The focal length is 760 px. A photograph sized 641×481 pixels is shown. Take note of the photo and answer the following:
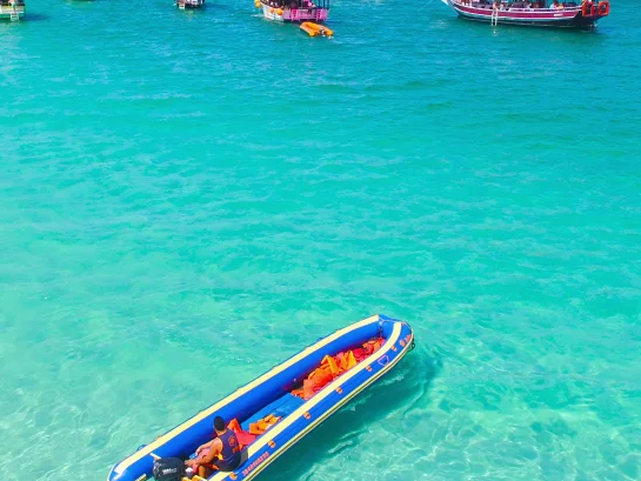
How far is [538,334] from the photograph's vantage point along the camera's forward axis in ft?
65.2

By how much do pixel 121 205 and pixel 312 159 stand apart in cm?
905

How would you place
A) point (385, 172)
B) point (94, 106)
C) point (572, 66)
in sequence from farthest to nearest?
point (572, 66) → point (94, 106) → point (385, 172)

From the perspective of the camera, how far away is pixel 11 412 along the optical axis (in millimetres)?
18175

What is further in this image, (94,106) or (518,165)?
(94,106)

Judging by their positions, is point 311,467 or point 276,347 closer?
point 311,467

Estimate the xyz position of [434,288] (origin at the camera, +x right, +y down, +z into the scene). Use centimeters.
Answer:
(343, 142, 2249)

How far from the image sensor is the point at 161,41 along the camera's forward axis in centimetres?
6933

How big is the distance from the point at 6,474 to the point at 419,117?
30759 millimetres

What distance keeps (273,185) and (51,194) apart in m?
8.32

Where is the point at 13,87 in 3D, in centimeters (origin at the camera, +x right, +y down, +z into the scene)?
(-1899, -973, 5050)

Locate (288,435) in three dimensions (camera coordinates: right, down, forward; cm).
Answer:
(-55, 379, 1543)

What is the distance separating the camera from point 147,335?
819 inches

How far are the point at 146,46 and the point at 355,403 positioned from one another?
55.4m

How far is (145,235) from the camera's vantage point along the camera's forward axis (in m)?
26.8

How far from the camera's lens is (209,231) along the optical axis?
27053 millimetres

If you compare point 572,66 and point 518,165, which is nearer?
point 518,165

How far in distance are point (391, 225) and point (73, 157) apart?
16096mm

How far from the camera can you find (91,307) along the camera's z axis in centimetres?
2229

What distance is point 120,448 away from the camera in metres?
16.7

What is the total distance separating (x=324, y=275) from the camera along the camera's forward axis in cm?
2346

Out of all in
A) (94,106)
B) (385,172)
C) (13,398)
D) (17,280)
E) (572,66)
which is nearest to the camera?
(13,398)

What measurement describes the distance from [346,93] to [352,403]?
3373cm
